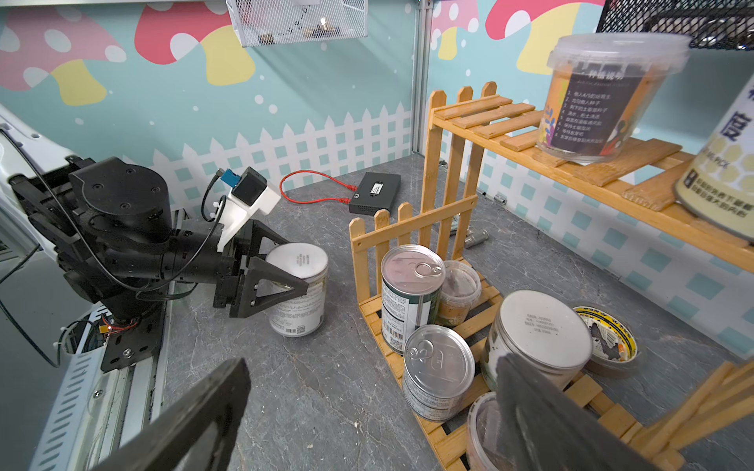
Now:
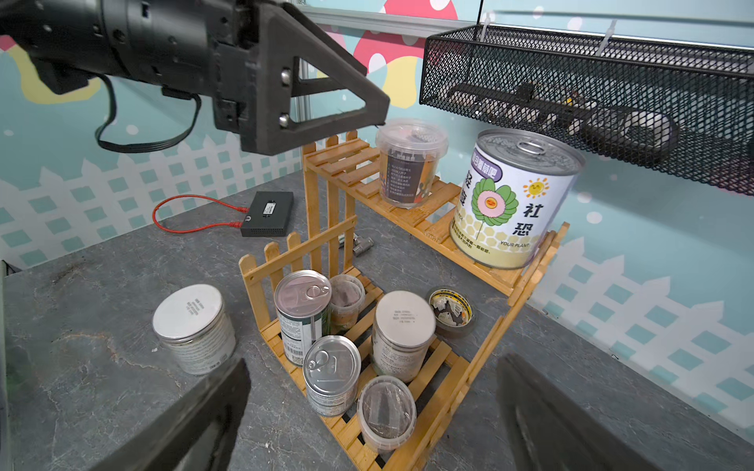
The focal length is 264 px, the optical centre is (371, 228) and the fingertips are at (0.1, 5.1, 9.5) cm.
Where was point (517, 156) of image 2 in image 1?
out of view
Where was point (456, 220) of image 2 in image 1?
[702, 173]
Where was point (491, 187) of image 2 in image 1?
out of view
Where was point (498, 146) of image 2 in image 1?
out of view
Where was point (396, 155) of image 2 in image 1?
[590, 71]
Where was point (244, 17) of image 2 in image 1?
out of view
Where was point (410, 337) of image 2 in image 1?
[550, 354]
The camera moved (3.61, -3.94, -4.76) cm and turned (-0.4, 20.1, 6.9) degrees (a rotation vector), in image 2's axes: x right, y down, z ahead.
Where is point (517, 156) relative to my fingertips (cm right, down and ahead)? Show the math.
Match in image 1: out of view, so can't triangulate
Estimated depth ≈ 18.7 cm
Right of the camera ≈ 10.4 cm
Down from the camera ≈ -4.7 cm
Offset = (right, down, depth) − fingertips = (10.4, -4.7, 18.7) − (0.1, 5.1, 9.5) = (10.3, -9.8, 9.2) cm
If I closed now, would that point be between the fingertips? no
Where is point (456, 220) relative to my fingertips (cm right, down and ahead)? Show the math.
Match in image 1: (702, 173)
Lens distortion: small
With the camera's turn undone = (702, 173) rotated by (0.4, -20.1, -6.9) degrees = (526, 162)
Parallax in x = 526 − 456 = 70 px
Pixels from centre = 526 − 371 = 155 px
Depth = (focal length × move right − pixels from centre × move ahead) / parallax = (264 × 3.61 − 155 × (-4.76)) / 70 = (953.04 − (-737.8)) / 70 = 1690.84 / 70 = 24.2 cm
Right of the camera = (x − centre x) × depth / focal length = (456 − 371) × 24.2 / 264 = 7.8 cm
Down from the camera = (y − centre y) × depth / focal length = (220 − 228) × 24.2 / 264 = -0.7 cm
Offset = (right, down, depth) − fingertips = (7.8, -0.7, 24.2) − (0.1, 5.1, 9.5) = (7.7, -5.8, 14.7) cm
If I closed now, would that point be between the fingertips? no
